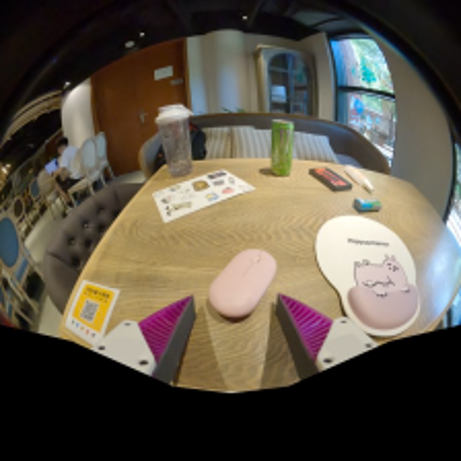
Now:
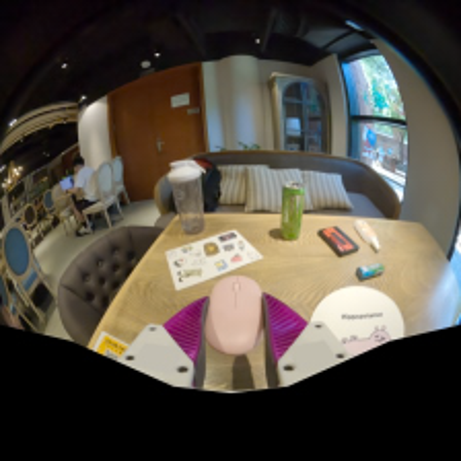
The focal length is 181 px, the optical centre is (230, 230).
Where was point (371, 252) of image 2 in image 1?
[365, 192]
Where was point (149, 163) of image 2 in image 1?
[132, 136]
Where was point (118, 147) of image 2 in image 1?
[101, 125]
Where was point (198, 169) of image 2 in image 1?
[186, 111]
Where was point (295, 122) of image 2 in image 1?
[280, 89]
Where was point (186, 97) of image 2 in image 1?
[169, 70]
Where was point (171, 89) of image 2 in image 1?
[155, 63]
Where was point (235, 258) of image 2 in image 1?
[226, 190]
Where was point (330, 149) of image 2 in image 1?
[316, 115]
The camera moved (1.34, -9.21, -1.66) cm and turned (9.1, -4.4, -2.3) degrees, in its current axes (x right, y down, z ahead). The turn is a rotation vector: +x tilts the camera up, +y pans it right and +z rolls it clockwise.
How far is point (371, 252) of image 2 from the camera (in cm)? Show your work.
Match in image 1: (365, 192)
Lens distortion: too large to triangulate
Depth by eye: about 38.7 cm
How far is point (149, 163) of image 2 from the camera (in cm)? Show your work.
Match in image 1: (132, 136)
Lens distortion: too large to triangulate
Depth by eye: about 296.4 cm
